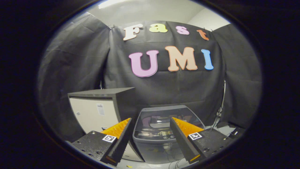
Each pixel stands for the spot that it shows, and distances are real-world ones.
The distance separating the spot at (115, 41) and the spot at (207, 88) is roughly 1.098 metres.
The camera is separated from the spot at (115, 41) by 0.596 metres.
The camera depth at the spot at (180, 36) is 0.576 metres.
The spot at (180, 36) and the spot at (215, 94) are 0.783 metres apart.
